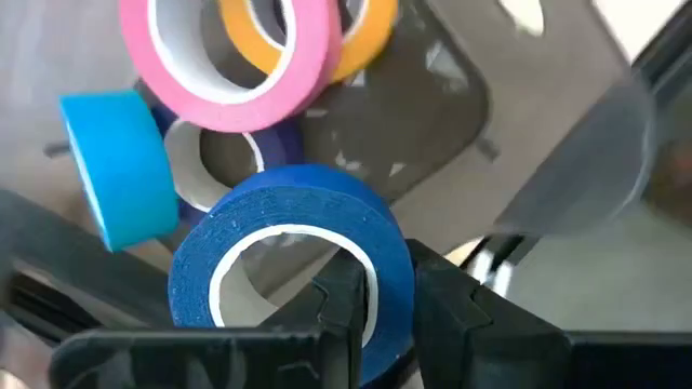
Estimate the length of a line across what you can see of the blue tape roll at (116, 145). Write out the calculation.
Real size ≈ 5.8 cm
Edges: (100, 94), (147, 239)
Size in the image = sqrt((147 - 100)^2 + (239 - 94)^2) = 152 px
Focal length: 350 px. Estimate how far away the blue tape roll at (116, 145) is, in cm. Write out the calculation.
Depth = focal length * real size / size in the image = 350 * 5.8 / 152 = 13.4 cm
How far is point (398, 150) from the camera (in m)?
0.163
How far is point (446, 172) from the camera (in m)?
0.165
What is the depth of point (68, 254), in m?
0.203
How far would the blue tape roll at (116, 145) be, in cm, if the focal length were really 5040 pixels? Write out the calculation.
Depth = focal length * real size / size in the image = 5040 * 5.8 / 152 = 192.3 cm
